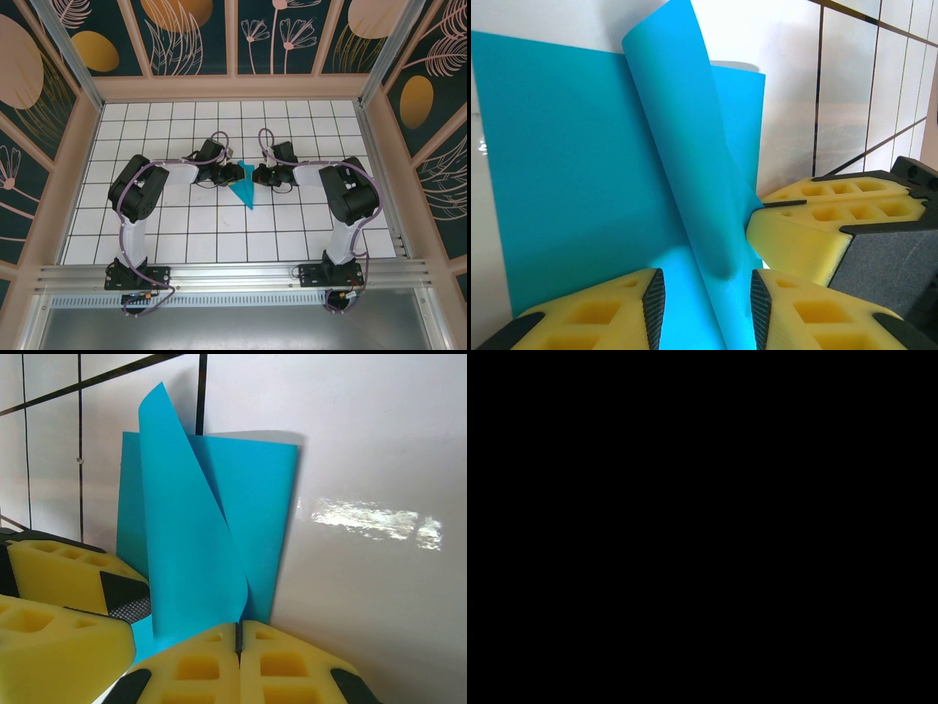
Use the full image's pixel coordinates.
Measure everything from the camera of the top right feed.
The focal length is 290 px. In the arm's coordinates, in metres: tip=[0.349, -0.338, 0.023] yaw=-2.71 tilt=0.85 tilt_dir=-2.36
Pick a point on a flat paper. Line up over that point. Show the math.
Flat paper: at (566, 160)
Spot straight below the gripper: (679, 267)
Error right in the picture ≈ -0.034 m
Error up in the picture ≈ 0.042 m
Picture right, in the arm's axes = (cos(yaw), sin(yaw)) = (cos(-2.71), sin(-2.71)) = (-0.908, -0.418)
Picture up, in the arm's axes = (-sin(yaw), cos(yaw)) = (0.418, -0.908)
Move = error right * picture right + error up * picture up = -0.034 * (-0.908, -0.418) + 0.042 * (0.418, -0.908) = (0.048, -0.024) m
New position = tip + move = (0.349, -0.338) + (0.048, -0.024) = (0.397, -0.362) m
Distance to move = sqrt(0.048^2 + (-0.024)^2) = 0.054 m
Lined up to begin with (within 0.02 m)? 0.054 >= 0.02, so no
